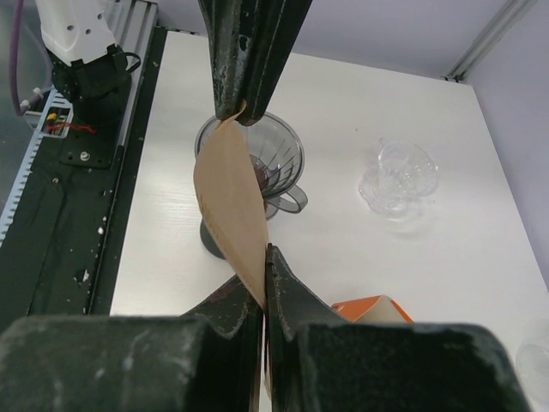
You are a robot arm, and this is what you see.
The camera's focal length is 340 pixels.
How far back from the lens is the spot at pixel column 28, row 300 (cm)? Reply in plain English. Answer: Around 40.4 cm.
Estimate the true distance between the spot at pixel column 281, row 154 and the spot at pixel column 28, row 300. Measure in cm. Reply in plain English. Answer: Approximately 35.4 cm.
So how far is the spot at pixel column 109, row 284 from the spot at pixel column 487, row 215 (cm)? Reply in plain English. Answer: roughly 65.2 cm
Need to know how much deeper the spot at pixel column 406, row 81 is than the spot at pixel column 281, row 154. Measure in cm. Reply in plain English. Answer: Looks like 39.8 cm.
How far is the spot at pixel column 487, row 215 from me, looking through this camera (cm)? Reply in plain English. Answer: Maybe 62.7 cm.
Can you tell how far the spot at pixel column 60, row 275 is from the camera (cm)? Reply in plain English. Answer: About 42.6 cm from the camera.
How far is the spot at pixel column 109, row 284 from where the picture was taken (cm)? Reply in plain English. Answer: 43.8 cm from the camera.
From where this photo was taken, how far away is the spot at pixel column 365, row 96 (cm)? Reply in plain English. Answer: 70.2 cm or so.
